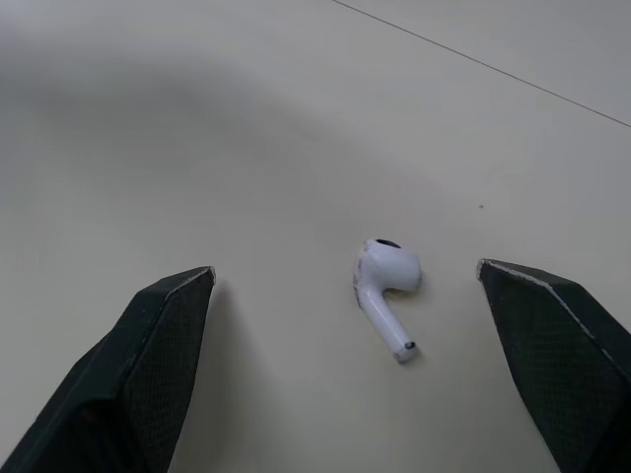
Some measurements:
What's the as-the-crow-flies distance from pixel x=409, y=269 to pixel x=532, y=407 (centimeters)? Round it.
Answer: 4 cm
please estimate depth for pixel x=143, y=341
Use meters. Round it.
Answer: 0.06 m
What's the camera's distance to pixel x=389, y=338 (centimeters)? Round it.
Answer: 9 cm
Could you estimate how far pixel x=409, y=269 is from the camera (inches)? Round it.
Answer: 4 in
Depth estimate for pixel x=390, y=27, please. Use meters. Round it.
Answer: 0.21 m
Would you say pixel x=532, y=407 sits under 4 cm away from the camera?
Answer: nope
